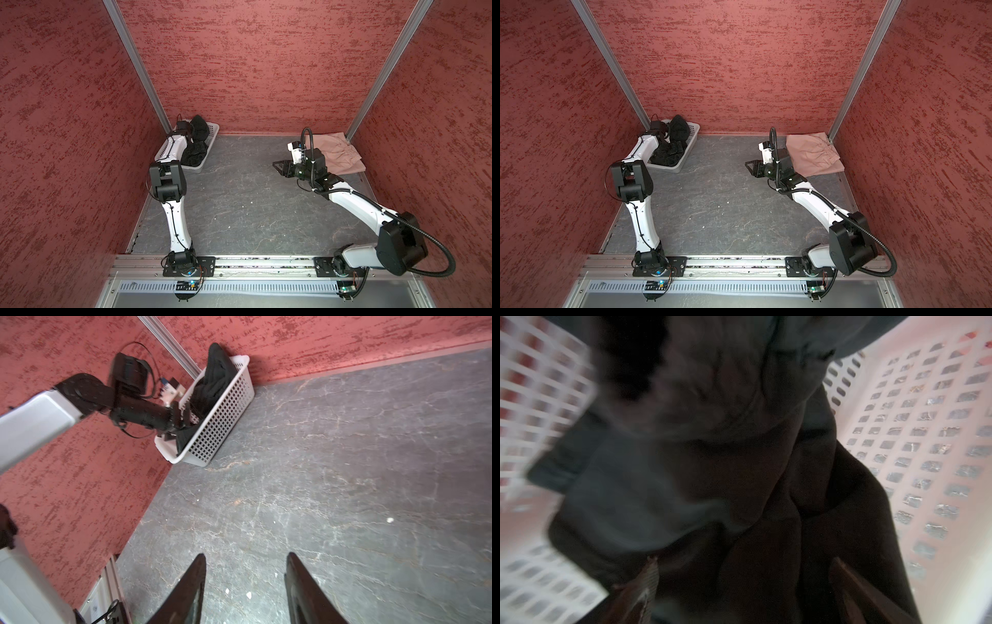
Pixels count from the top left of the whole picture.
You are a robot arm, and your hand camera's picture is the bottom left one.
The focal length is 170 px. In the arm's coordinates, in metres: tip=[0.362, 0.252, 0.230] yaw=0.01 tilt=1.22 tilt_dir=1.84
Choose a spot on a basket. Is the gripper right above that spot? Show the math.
Basket: at (221, 422)
Where the gripper would land: (334, 591)
Error right in the picture ≈ -0.167 m
Error up in the picture ≈ 0.379 m
Picture right, in the arm's axes = (cos(yaw), sin(yaw)) = (cos(0.01), sin(0.01)) = (1.000, 0.010)
Picture up, in the arm's axes = (-sin(yaw), cos(yaw)) = (-0.010, 1.000)
Move = error right · picture right + error up · picture up = -0.167 · (1.000, 0.010) + 0.379 · (-0.010, 1.000) = (-0.171, 0.377) m
Goal = tip + move = (0.362, 0.252) + (-0.171, 0.377) = (0.191, 0.629) m
Length of the move = √((-0.171)² + 0.377²) = 0.414 m
Lined up (within 0.02 m)? 0.414 ≥ 0.02, so no
